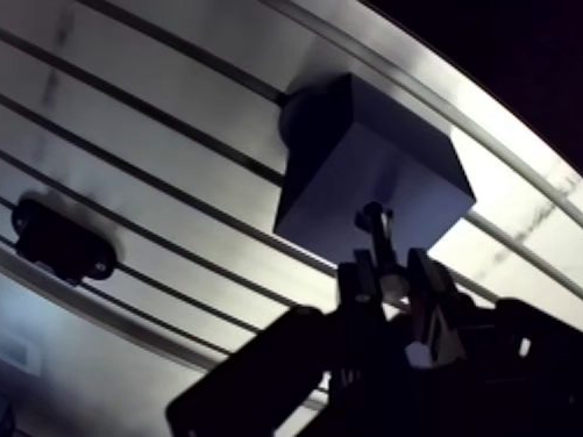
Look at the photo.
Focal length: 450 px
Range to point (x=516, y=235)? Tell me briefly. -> The z-distance from the camera to point (x=516, y=235) is 0.297 m.
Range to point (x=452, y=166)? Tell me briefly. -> The z-distance from the camera to point (x=452, y=166) is 0.218 m.
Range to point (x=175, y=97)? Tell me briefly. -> The z-distance from the camera to point (x=175, y=97) is 0.263 m.
